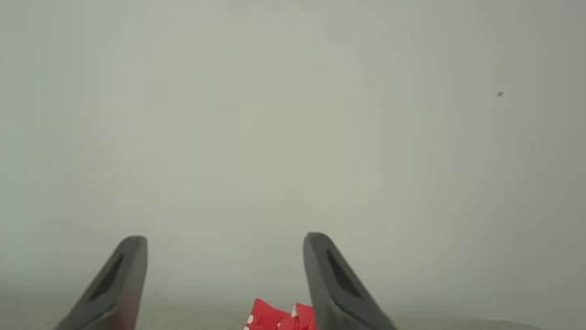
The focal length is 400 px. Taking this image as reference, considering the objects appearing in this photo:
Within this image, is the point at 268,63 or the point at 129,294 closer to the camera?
the point at 129,294

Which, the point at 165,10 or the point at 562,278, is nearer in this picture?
the point at 165,10

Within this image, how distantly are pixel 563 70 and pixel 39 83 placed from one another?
1.731 feet

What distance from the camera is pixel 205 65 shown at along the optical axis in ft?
1.314

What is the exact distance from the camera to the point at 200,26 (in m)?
0.389

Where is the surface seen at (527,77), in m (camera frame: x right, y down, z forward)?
(0.227, -0.084, 0.425)

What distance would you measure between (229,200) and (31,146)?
234 millimetres

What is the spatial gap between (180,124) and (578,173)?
42.9 centimetres

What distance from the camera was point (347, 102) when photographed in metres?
0.423

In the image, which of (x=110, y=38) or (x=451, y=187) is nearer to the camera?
(x=110, y=38)

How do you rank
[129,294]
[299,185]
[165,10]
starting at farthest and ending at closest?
[299,185]
[165,10]
[129,294]

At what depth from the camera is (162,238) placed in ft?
1.538

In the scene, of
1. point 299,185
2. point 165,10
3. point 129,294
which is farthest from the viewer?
point 299,185

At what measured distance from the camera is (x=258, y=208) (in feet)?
1.510

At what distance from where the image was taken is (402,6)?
397 millimetres

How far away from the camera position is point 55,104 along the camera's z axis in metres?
0.403

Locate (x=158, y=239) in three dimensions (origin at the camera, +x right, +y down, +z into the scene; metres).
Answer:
(-0.166, 0.091, 0.469)

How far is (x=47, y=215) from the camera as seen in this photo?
1.470 ft

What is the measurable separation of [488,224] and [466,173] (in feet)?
0.237

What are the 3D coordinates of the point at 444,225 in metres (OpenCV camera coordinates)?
(0.173, 0.071, 0.478)

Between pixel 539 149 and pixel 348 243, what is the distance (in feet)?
0.726

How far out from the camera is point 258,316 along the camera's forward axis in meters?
0.308

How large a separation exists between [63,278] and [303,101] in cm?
38.8
